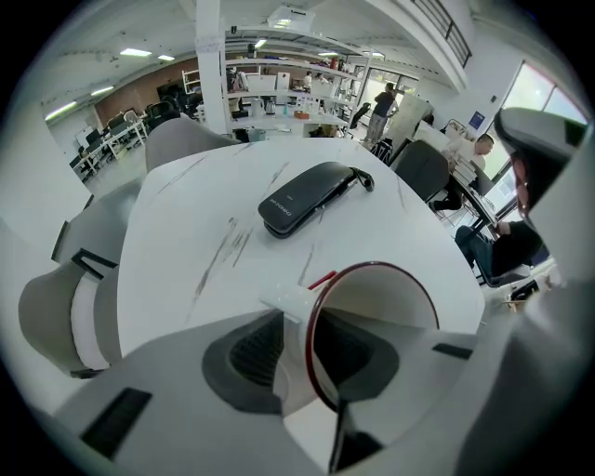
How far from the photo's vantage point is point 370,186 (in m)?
0.286

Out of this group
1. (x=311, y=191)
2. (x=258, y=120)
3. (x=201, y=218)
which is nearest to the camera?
(x=311, y=191)

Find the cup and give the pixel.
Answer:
(381, 298)

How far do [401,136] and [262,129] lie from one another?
4107 millimetres

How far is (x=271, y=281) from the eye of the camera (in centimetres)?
17.0

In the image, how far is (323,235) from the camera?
0.708 ft

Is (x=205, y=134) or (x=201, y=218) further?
(x=205, y=134)

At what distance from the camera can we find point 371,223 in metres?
0.243

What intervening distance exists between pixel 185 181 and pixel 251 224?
20.5cm

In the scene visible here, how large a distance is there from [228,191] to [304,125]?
268.7 cm

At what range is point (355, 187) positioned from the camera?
0.969 feet

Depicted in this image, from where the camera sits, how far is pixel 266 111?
69.32 inches

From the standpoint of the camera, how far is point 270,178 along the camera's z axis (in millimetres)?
272

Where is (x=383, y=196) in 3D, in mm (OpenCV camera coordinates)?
(204, -101, 295)

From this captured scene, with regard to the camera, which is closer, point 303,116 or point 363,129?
point 303,116

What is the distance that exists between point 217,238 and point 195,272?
58 millimetres

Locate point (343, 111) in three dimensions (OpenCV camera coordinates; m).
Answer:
(1.095, -3.067, 2.574)

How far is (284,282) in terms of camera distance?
171 millimetres
